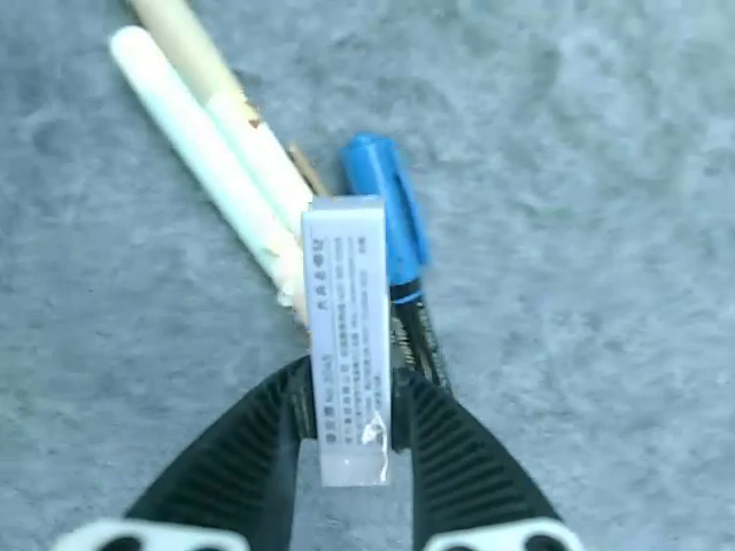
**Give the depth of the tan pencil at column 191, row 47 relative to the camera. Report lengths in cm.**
Roughly 13.0 cm from the viewpoint.

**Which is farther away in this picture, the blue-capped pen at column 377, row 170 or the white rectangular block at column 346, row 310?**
Probably the blue-capped pen.

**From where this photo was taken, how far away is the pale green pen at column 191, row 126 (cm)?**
13.3 cm from the camera.

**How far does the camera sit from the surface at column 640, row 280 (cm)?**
Depth: 15.1 cm.

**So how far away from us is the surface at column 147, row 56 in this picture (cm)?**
The camera is 13.0 cm from the surface at column 147, row 56.

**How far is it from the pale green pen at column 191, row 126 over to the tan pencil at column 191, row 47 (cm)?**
That's roughly 1.9 cm.

